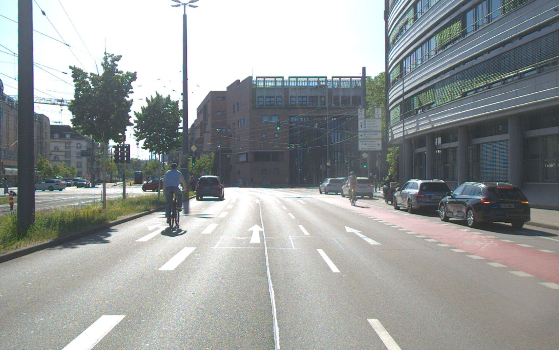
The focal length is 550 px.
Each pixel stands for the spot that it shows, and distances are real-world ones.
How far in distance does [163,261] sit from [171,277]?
1.41 metres

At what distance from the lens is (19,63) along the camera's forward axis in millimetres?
12612

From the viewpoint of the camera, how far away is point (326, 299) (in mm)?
6866

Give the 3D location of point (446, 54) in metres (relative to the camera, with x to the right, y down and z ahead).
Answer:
(10.41, -7.11, 33.85)

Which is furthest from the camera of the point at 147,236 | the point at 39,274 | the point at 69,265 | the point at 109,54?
the point at 109,54

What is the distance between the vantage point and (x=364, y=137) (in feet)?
171

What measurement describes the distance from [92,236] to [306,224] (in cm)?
707

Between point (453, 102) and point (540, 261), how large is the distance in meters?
24.1

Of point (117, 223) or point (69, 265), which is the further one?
point (117, 223)

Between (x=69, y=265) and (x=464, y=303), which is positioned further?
(x=69, y=265)

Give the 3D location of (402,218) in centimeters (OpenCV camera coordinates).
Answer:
(479, 161, 2118)

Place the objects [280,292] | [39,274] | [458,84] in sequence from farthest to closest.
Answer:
[458,84], [39,274], [280,292]

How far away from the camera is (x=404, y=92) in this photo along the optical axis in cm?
4294

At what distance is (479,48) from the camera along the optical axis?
29.5m

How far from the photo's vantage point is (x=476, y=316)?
20.5 ft

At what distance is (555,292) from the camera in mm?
7522

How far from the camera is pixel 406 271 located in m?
9.15

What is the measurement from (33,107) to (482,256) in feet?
34.2

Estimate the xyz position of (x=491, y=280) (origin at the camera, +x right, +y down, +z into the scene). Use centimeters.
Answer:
(324, 154, 832)

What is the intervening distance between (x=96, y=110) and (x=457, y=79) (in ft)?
71.0

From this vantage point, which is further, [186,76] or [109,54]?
[186,76]

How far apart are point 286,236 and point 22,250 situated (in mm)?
6480

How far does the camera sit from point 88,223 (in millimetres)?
15149
